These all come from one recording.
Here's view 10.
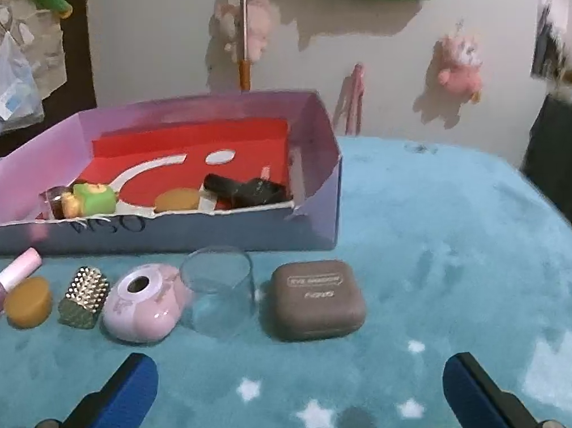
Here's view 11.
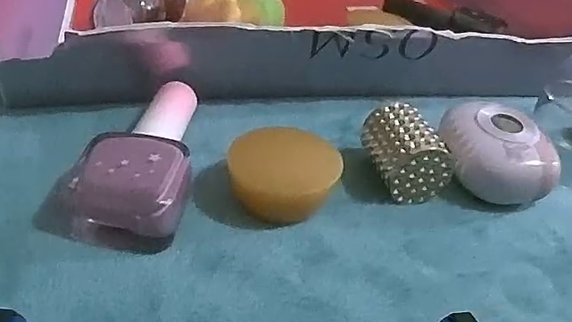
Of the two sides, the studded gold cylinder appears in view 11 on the right.
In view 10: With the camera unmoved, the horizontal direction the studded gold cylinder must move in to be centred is right.
